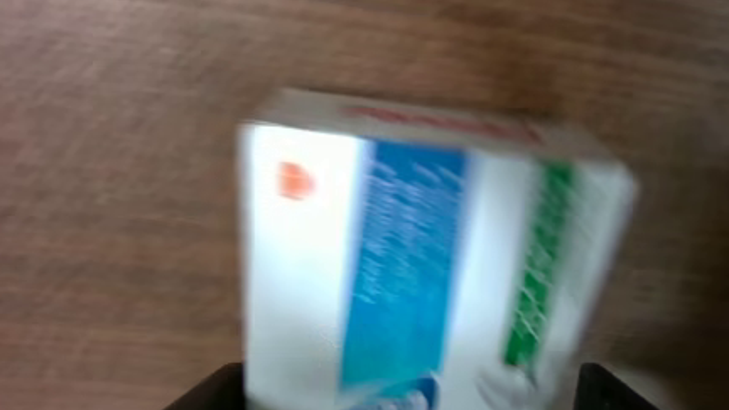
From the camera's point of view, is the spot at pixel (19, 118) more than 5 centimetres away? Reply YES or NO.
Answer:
YES.
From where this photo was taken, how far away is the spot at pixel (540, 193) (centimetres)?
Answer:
I'd say 6.6 centimetres.
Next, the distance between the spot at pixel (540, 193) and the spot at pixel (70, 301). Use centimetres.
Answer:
Estimated: 9.3 centimetres.
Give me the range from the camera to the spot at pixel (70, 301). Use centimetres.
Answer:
Approximately 11.2 centimetres.
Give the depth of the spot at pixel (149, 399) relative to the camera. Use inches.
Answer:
I'd say 4.7 inches.
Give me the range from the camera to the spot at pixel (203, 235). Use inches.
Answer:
Around 4.1 inches.
